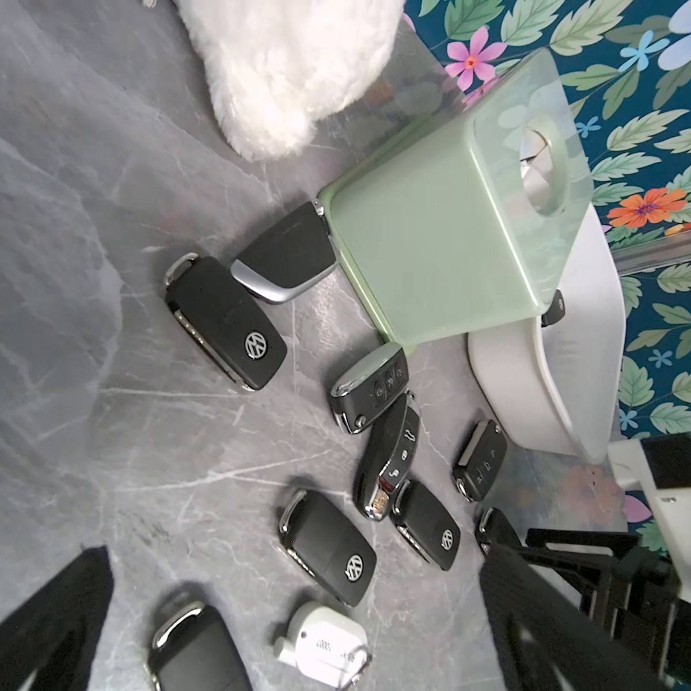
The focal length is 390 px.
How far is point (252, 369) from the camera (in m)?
0.187
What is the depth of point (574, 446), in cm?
31.3
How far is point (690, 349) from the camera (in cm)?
59.9
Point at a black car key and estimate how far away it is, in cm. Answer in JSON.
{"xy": [209, 300], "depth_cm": 17.9}
